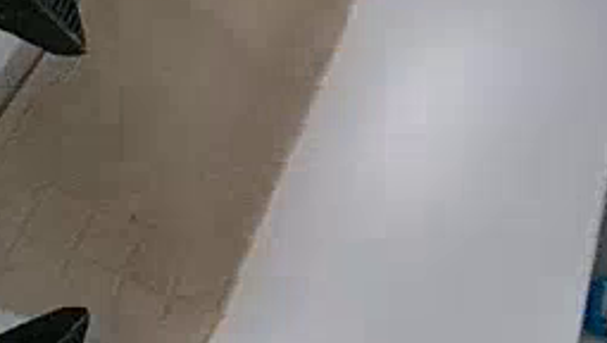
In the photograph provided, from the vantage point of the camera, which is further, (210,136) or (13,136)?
(210,136)

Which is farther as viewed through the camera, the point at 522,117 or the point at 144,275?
the point at 522,117

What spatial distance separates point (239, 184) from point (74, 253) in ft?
0.351

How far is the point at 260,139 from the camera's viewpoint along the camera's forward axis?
1.115 ft

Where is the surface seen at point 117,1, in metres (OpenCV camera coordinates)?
(-0.110, -0.100, 0.302)

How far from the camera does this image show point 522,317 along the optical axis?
49.2cm

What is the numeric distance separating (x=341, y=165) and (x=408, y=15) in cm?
15.9

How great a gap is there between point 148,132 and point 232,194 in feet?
0.209

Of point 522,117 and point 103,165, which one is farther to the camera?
point 522,117

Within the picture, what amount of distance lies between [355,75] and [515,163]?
0.207 metres

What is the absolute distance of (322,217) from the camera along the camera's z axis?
1.248 ft

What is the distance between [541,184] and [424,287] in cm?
19.7

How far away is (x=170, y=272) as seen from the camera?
29.2cm

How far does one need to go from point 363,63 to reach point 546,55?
0.264 metres

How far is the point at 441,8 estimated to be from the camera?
483 mm

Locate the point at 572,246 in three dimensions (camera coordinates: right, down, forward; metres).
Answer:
(0.285, 0.080, 0.552)

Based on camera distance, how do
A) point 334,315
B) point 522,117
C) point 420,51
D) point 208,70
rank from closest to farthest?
point 208,70 < point 334,315 < point 420,51 < point 522,117

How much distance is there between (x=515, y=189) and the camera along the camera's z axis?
0.510 metres

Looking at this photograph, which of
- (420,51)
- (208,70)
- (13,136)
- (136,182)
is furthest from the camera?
(420,51)

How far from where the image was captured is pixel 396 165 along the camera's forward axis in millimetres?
427

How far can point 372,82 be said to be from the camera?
42.4cm

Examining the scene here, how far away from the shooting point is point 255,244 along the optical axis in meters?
0.347

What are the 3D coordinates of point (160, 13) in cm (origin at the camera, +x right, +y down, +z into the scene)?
(-8.8, -9.7, 31.5)
